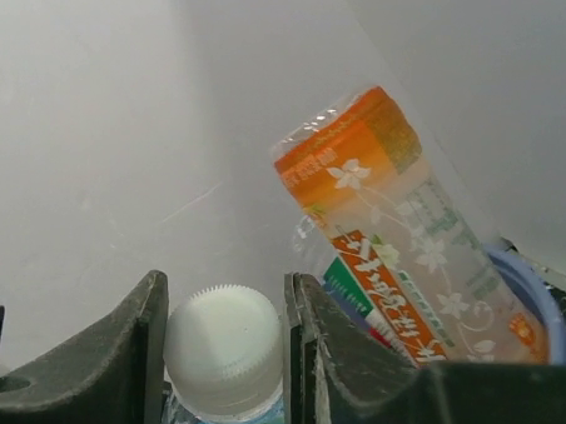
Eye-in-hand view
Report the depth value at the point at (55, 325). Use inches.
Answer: around 28.4 inches
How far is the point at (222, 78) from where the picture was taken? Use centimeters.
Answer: around 69.1 centimeters
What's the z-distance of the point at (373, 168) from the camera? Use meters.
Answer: around 0.228 meters
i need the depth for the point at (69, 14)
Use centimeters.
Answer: around 63.6 centimeters
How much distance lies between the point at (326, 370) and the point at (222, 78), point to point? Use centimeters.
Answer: around 64.6 centimeters
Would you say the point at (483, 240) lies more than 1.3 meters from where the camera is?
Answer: nope
